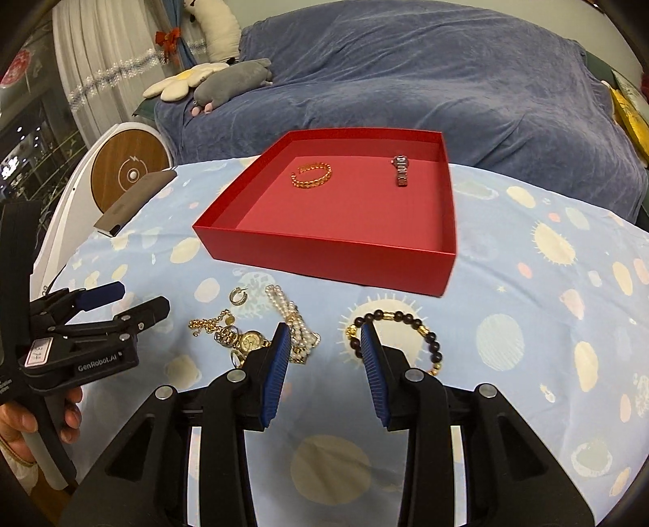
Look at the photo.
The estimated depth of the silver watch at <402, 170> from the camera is 12.2 in.
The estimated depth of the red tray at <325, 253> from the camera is 7.6 in.
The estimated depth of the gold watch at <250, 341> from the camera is 7.4 in.
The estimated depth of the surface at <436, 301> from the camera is 7.4 in.
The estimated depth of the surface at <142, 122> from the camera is 36.2 in.
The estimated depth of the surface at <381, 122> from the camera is 26.3 in.
